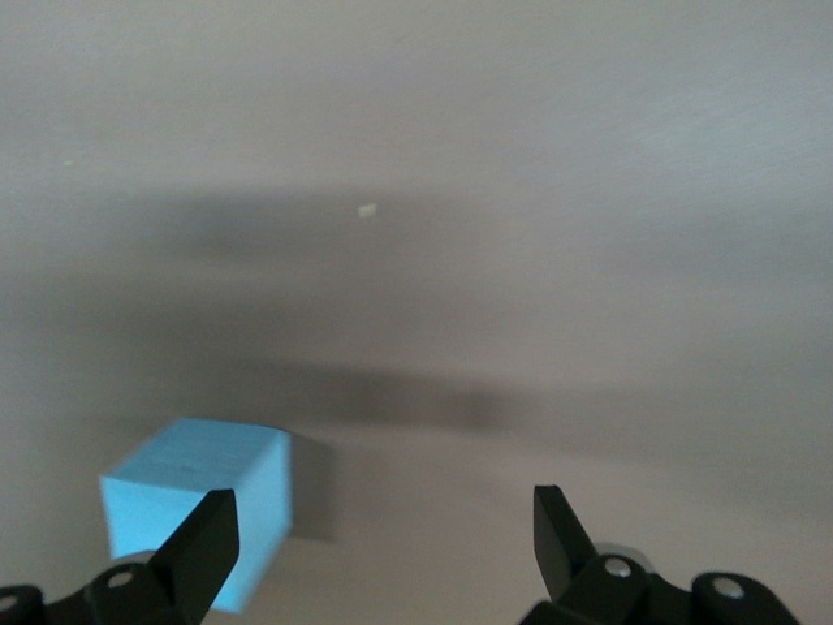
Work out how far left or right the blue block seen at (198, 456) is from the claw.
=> To be in line with the blue block seen at (198, 456), the fingertips should slide 9.1 cm left.
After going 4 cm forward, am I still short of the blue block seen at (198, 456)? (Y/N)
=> Y
